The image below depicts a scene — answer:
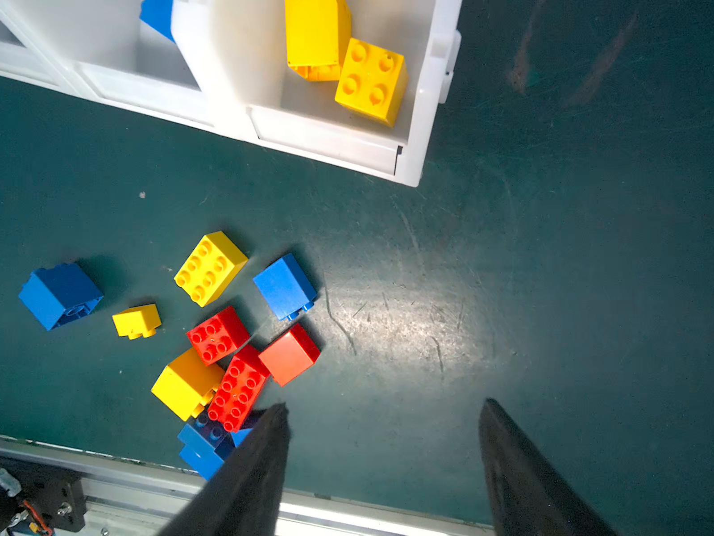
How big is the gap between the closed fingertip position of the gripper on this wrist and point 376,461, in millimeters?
206

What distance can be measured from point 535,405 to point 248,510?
0.751 feet

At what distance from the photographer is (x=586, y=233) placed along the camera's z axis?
19.4 cm

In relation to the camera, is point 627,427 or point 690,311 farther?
point 627,427

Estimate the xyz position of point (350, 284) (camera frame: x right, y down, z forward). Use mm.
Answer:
(-4, 11, 238)

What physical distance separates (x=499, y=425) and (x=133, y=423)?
0.372 meters

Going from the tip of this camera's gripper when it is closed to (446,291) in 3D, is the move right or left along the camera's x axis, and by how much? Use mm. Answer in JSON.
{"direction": "right", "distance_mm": 62}

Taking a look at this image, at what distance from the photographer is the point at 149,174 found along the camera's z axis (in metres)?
0.256

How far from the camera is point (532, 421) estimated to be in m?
0.231

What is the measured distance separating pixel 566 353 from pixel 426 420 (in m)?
0.119

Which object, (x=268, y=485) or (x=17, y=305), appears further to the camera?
(x=17, y=305)

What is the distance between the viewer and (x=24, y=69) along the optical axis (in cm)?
21.0

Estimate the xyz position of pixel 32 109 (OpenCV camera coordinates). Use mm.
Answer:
(-273, -125, 266)

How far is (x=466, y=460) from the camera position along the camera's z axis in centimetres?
25.0

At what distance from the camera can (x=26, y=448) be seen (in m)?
0.360

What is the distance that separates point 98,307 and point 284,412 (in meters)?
0.296

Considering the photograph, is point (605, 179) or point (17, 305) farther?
point (17, 305)

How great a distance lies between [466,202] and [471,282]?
55mm

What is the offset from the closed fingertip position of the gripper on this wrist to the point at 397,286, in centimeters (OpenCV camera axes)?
(2.6, -3.5, 13.4)

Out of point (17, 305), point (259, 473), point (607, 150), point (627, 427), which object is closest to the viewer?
point (259, 473)

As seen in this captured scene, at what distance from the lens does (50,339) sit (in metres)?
0.319

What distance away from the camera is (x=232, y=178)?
0.241 meters

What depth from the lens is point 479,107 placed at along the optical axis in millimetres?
192

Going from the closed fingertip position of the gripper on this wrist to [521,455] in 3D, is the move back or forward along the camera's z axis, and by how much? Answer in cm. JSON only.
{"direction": "back", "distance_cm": 2.6}

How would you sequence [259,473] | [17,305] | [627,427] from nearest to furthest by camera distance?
[259,473]
[627,427]
[17,305]

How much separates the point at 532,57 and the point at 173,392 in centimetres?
34.9

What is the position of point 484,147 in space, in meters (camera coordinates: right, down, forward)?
(0.087, -0.076, 0.196)
